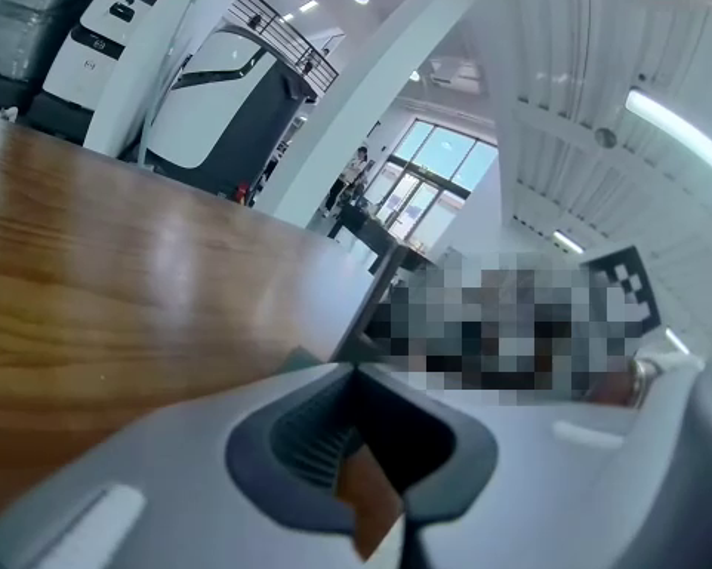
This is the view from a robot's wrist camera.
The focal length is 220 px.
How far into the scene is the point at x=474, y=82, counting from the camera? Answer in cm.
That's 301.0 centimeters.

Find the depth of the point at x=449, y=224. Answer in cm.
Somewhere near 464.1 centimeters.

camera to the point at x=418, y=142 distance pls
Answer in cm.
483.8 centimeters from the camera.

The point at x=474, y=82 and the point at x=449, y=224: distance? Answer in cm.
My estimate is 302.5 centimeters.

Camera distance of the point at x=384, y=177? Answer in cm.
About 527.3 centimeters from the camera.

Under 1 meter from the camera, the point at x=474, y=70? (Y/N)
N

